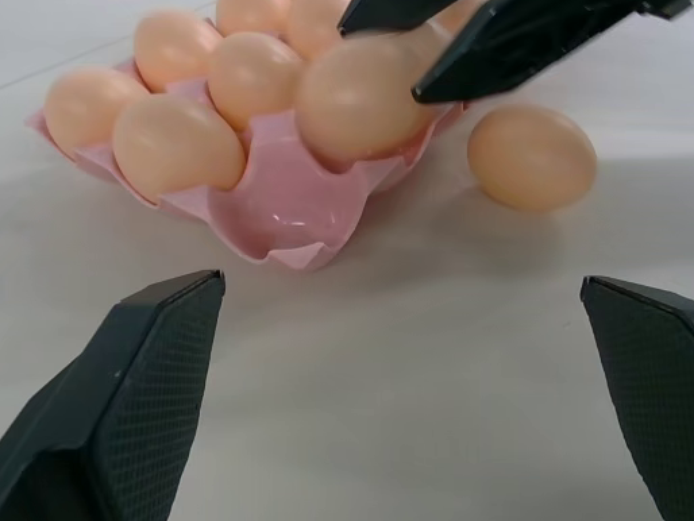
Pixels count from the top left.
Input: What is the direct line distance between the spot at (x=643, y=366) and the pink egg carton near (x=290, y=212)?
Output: I get 12 centimeters.
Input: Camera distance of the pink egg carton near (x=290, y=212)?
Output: 18 centimeters from the camera.
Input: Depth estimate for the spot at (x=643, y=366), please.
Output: 8 centimeters or so.
